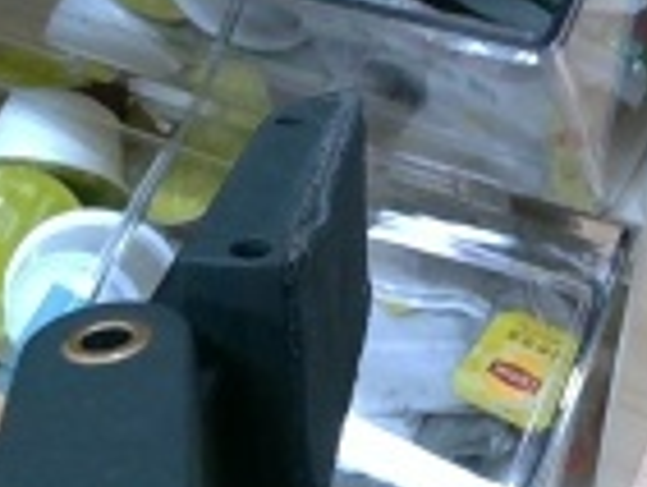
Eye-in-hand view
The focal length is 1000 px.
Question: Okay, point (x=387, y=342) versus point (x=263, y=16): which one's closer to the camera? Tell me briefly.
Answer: Point (x=263, y=16) is closer.

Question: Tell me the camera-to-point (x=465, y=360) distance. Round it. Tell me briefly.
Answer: Maybe 10 inches.

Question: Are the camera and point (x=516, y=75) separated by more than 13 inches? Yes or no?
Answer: no

